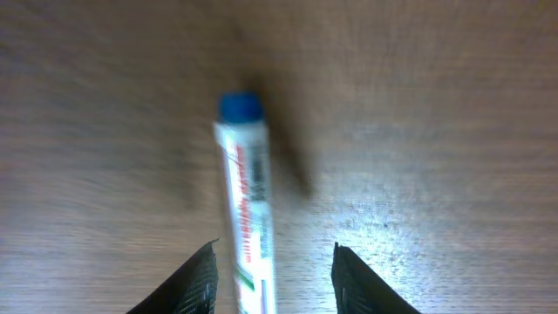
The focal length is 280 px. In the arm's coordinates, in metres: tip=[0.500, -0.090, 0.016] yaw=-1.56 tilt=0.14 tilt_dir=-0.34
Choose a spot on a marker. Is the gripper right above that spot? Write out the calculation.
Marker: at (241, 129)
Spot straight below the gripper: (274, 241)
Error right in the picture ≈ -0.011 m
Error up in the picture ≈ 0.042 m
Picture right, in the arm's axes = (cos(yaw), sin(yaw)) = (cos(-1.56), sin(-1.56)) = (0.011, -1.000)
Picture up, in the arm's axes = (-sin(yaw), cos(yaw)) = (1.000, 0.011)
Move = error right × picture right + error up × picture up = -0.011 × (0.011, -1.000) + 0.042 × (1.000, 0.011) = (0.042, 0.011) m
Target = tip + move = (0.500, -0.090) + (0.042, 0.011) = (0.542, -0.079) m
Length of the move = √(0.042² + 0.011²) = 0.043 m
Lined up (within 0.02 m)? 0.043 ≥ 0.02, so no
